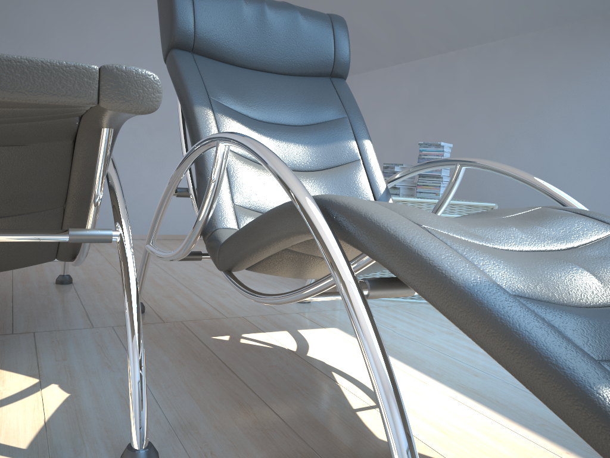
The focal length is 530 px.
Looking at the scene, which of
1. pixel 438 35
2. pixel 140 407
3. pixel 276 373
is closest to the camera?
pixel 140 407

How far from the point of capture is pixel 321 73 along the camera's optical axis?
2068mm

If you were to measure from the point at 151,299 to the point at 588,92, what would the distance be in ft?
7.99

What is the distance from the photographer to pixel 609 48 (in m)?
2.68

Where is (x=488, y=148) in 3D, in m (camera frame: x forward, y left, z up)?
(3.36, -1.16, 0.51)

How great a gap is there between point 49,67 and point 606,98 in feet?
9.31

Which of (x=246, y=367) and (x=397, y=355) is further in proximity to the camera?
(x=397, y=355)

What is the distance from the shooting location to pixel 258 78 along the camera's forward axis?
6.30 feet

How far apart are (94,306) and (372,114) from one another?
2.99 m

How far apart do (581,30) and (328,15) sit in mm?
1553

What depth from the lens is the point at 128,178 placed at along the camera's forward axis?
408 cm

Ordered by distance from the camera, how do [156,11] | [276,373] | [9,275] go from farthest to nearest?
[156,11], [9,275], [276,373]

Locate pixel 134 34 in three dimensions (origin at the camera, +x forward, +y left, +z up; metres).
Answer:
(3.98, 1.28, 1.46)

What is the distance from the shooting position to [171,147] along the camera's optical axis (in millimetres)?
4211

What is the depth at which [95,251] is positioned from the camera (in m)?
3.46

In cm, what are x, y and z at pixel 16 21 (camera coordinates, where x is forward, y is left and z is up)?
(361, 197, 141)

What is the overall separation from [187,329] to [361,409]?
0.82 m

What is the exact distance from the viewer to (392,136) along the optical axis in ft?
13.8

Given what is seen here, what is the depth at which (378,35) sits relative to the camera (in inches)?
154

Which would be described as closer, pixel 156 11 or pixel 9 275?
pixel 9 275

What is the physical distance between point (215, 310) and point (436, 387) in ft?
3.35

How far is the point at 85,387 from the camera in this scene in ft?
4.49

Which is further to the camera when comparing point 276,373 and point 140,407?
point 276,373
